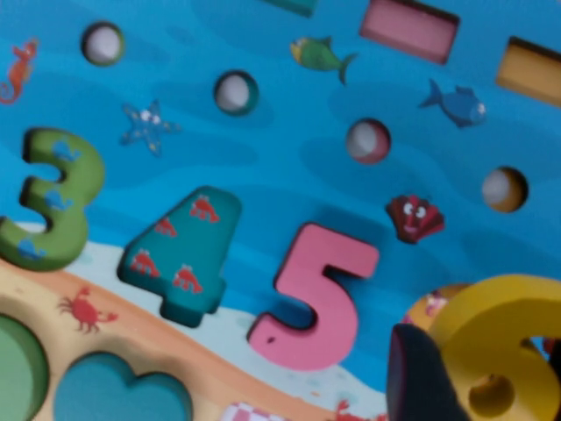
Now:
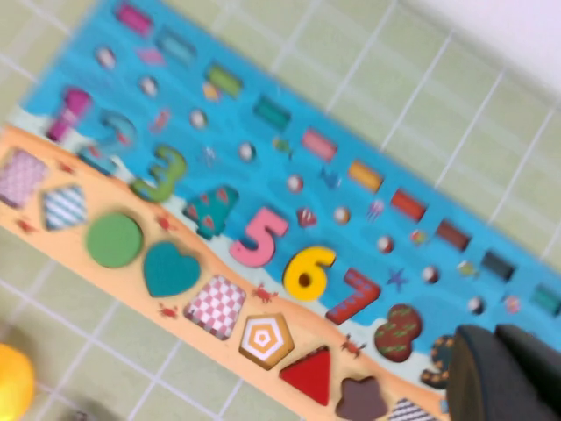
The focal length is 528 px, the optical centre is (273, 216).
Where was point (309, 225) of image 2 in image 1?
[429, 235]
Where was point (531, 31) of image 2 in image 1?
out of view
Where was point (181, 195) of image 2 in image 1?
[106, 235]
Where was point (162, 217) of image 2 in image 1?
[76, 298]
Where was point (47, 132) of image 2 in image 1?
out of view
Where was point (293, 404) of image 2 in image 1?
out of view
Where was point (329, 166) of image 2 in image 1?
[445, 74]
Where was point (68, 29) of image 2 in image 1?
out of view
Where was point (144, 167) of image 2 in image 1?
[10, 194]
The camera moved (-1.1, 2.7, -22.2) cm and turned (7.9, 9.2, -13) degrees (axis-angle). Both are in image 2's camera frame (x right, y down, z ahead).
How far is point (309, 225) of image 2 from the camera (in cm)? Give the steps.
Same point in image 1: (429, 235)
Lens distortion: small
Without the rotation = (429, 235) rotated by (-7.9, -9.2, 13) degrees = (327, 331)
Shift in y = 331 - 225 = 106 px
Pixels from centre = 331 - 216 = 115 px
Depth = (focal length × move down - pixels from centre × move ahead) / shift = (528 × 2.7 - 115 × (-22.2)) / 106 = (1425.6 - (-2553)) / 106 = 3978.6 / 106 = 37.5 cm
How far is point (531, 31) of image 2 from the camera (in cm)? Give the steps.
Same point in image 1: out of view, so can't triangulate
Depth by eye ≈ 39.6 cm
